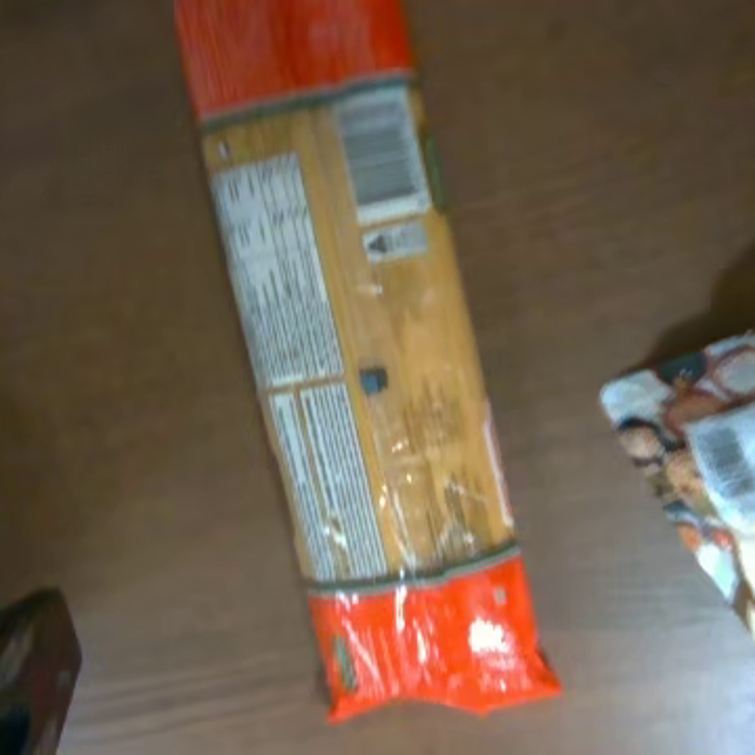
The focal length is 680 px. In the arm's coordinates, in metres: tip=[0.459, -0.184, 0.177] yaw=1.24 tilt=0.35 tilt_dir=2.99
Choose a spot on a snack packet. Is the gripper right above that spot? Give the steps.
Snack packet: at (300, 66)
Going straight down, the gripper lands at: (466, 431)
Error right in the image ≈ -0.059 m
Error up in the image ≈ 0.132 m
Image right, in the arm's axes = (cos(yaw), sin(yaw)) = (cos(1.24), sin(1.24)) = (0.325, 0.946)
Image up, in the arm's axes = (-sin(yaw), cos(yaw)) = (-0.946, 0.325)
Move = error right × image right + error up × image up = -0.059 × (0.325, 0.946) + 0.132 × (-0.946, 0.325) = (-0.144, -0.013) m
Target = tip + move = (0.459, -0.184) + (-0.144, -0.013) = (0.315, -0.197) m
Distance to move = √((-0.144)² + (-0.013)²) = 0.145 m
Lined up (within 0.02 m)? 0.145 ≥ 0.02, so no
